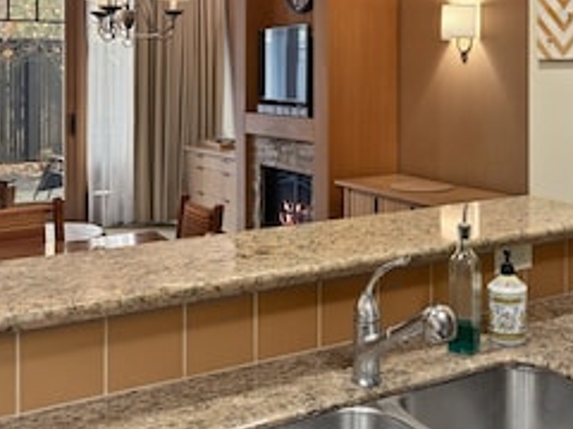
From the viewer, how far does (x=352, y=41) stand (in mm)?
5121

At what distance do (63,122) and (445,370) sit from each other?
680cm

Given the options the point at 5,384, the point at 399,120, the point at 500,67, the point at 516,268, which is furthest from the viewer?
the point at 399,120

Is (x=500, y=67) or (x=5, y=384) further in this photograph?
(x=500, y=67)

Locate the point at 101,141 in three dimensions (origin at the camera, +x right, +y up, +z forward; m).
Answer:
(-1.70, 0.68, 7.92)

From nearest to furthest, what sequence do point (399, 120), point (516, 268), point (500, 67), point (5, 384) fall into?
point (5, 384) → point (516, 268) → point (500, 67) → point (399, 120)

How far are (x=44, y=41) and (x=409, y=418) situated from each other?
23.0 feet

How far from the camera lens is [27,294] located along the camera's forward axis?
1395mm

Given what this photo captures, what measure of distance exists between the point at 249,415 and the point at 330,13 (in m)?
4.01

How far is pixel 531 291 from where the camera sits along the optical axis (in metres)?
1.95

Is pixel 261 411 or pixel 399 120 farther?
pixel 399 120

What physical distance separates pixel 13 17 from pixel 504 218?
6.58 m

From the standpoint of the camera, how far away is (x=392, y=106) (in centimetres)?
531

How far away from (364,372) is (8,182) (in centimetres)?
650

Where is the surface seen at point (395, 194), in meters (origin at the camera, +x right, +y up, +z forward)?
(0.60, 0.11, 4.59)

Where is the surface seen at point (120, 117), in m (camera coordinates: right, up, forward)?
(-1.53, 0.90, 7.93)

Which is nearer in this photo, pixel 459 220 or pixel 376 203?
pixel 459 220

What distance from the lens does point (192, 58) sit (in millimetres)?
8140

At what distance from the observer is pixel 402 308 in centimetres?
171

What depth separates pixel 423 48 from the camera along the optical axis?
507cm

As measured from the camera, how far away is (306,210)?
18.5 ft

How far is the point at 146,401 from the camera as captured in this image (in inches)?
55.7

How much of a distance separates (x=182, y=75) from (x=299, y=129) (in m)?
2.95
